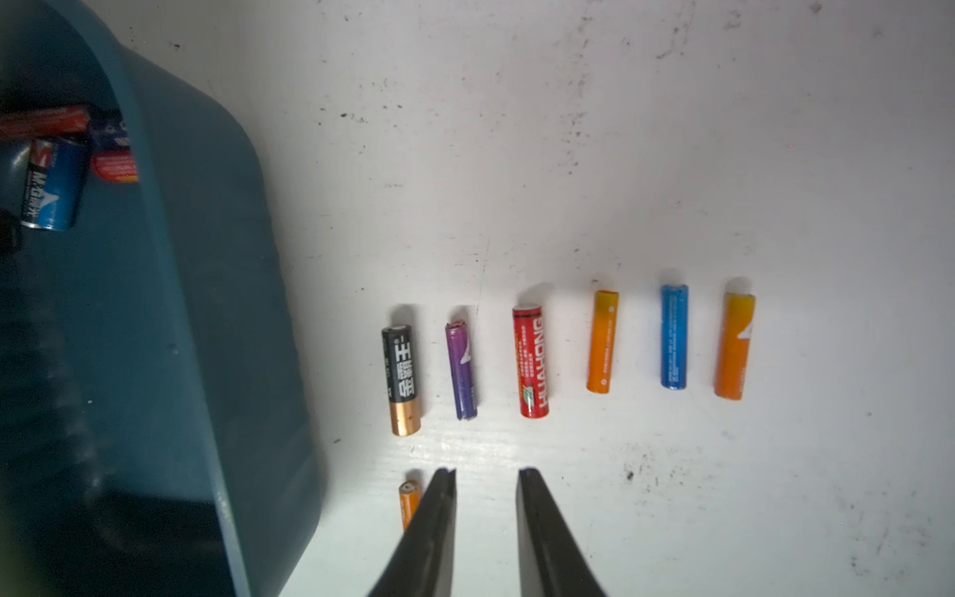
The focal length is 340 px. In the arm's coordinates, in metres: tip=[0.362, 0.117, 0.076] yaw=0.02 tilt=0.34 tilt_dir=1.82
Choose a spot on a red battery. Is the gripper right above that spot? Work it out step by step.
Red battery: at (528, 314)
Spot straight below the gripper: (491, 390)
Error right in the image ≈ 0.016 m
Error up in the image ≈ 0.038 m
Image right, in the arm's axes = (cos(yaw), sin(yaw)) = (cos(0.02), sin(0.02)) = (1.000, 0.020)
Image up, in the arm's axes = (-sin(yaw), cos(yaw)) = (-0.020, 1.000)
Move = error right * image right + error up * image up = 0.016 * (1.000, 0.020) + 0.038 * (-0.020, 1.000) = (0.015, 0.038) m
Goal = tip + move = (0.362, 0.117) + (0.015, 0.038) = (0.377, 0.155) m
Distance to move = sqrt(0.015^2 + 0.038^2) = 0.041 m
Lined up (within 0.02 m)? 0.041 >= 0.02, so no
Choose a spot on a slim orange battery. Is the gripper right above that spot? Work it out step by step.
Slim orange battery: at (409, 492)
Spot straight below the gripper: (491, 390)
Error right in the image ≈ -0.040 m
Error up in the image ≈ -0.048 m
Image right, in the arm's axes = (cos(yaw), sin(yaw)) = (cos(0.02), sin(0.02)) = (1.000, 0.020)
Image up, in the arm's axes = (-sin(yaw), cos(yaw)) = (-0.020, 1.000)
Move = error right * image right + error up * image up = -0.040 * (1.000, 0.020) + (-0.048) * (-0.020, 1.000) = (-0.039, -0.049) m
Goal = tip + move = (0.362, 0.117) + (-0.039, -0.049) = (0.323, 0.068) m
Distance to move = sqrt((-0.039)^2 + (-0.049)^2) = 0.063 m
Lined up (within 0.02 m)? 0.063 >= 0.02, so no
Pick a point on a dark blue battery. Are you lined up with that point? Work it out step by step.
Dark blue battery: at (674, 295)
Spot straight below the gripper: (491, 390)
Error right in the image ≈ 0.077 m
Error up in the image ≈ 0.045 m
Image right, in the arm's axes = (cos(yaw), sin(yaw)) = (cos(0.02), sin(0.02)) = (1.000, 0.020)
Image up, in the arm's axes = (-sin(yaw), cos(yaw)) = (-0.020, 1.000)
Move = error right * image right + error up * image up = 0.077 * (1.000, 0.020) + 0.045 * (-0.020, 1.000) = (0.076, 0.047) m
Goal = tip + move = (0.362, 0.117) + (0.076, 0.047) = (0.438, 0.164) m
Distance to move = sqrt(0.076^2 + 0.047^2) = 0.089 m
Lined up (within 0.02 m)? 0.089 >= 0.02, so no
